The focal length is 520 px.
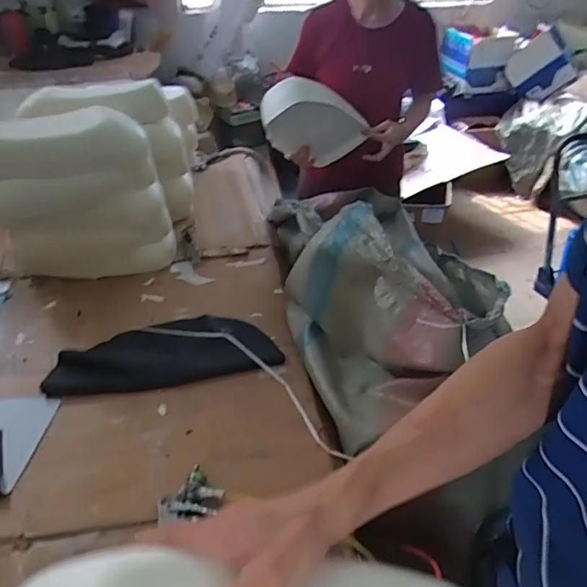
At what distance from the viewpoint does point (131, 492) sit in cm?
81.8

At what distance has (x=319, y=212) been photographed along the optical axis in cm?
147.2

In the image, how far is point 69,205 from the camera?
3.921ft

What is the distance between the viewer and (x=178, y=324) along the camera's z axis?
45.29 inches

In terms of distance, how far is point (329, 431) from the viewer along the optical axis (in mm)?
931

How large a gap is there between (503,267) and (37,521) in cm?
234.4

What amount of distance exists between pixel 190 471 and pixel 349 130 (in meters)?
0.99

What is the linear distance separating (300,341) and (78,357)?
448 millimetres

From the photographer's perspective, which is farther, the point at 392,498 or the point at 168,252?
the point at 168,252

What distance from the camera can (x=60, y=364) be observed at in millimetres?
1004

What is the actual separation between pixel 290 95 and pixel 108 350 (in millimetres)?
691

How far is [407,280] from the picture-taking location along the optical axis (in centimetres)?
92.2

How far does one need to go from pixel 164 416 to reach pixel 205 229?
707 millimetres

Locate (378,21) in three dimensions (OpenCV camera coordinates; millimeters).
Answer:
(240, -764, 1456)

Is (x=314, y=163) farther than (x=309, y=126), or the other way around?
(x=314, y=163)

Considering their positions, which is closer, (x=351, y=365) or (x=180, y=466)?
(x=180, y=466)

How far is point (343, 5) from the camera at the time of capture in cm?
141.3

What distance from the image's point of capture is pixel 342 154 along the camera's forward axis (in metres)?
1.49

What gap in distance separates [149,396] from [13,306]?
438 millimetres

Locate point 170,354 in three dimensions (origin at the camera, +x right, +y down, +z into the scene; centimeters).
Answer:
(-25.1, 12.4, 105.5)

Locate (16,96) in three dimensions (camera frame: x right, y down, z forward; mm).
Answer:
(-1214, -866, 2272)

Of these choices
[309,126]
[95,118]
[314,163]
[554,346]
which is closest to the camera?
[554,346]

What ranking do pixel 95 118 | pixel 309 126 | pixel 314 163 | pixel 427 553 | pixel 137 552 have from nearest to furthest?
pixel 137 552 < pixel 427 553 < pixel 95 118 < pixel 309 126 < pixel 314 163
